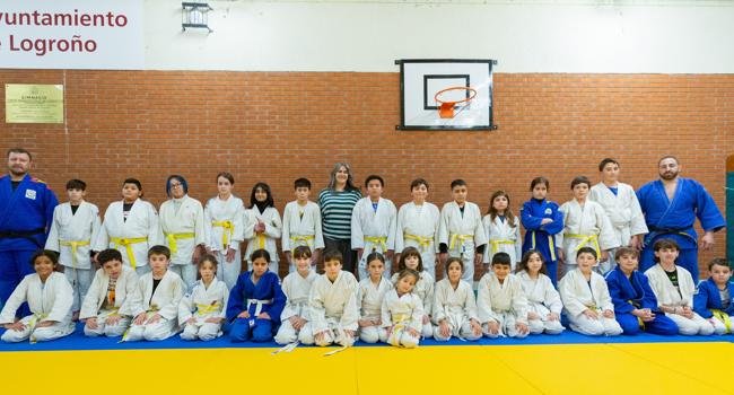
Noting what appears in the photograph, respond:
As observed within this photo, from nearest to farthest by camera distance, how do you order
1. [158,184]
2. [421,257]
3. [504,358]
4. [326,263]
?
[504,358], [326,263], [421,257], [158,184]

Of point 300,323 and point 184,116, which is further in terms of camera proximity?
point 184,116

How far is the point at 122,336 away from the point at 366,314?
232 cm

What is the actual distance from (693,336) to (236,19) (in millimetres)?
6472

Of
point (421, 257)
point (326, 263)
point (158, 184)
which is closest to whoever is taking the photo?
point (326, 263)

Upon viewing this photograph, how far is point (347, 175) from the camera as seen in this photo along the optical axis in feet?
17.1

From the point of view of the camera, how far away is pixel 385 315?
158 inches

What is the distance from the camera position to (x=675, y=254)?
4.49 meters

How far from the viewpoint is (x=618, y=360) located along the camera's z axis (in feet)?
11.1

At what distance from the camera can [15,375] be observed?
3.18 metres

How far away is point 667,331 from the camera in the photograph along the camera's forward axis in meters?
4.11

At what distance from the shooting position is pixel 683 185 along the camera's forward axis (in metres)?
5.04

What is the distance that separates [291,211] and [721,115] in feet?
20.3

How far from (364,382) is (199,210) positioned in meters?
2.92

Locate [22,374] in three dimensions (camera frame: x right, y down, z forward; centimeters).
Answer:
(-249, 128, 320)

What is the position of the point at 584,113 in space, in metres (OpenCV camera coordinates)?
(3.09, -1.20, 6.30)

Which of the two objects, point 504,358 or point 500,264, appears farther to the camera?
point 500,264

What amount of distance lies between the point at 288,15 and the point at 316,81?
3.31 ft

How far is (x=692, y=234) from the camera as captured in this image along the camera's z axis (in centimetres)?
500

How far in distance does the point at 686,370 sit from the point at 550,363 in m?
0.93

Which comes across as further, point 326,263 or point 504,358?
point 326,263

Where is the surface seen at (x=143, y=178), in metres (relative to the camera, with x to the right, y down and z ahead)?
(-3.04, -0.25, 6.04)

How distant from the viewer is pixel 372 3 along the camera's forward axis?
20.4ft
